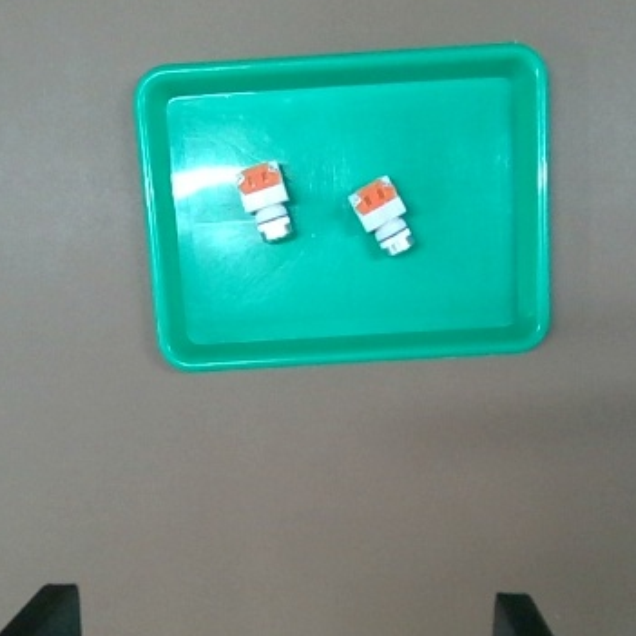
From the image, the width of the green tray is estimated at 0.33 m.
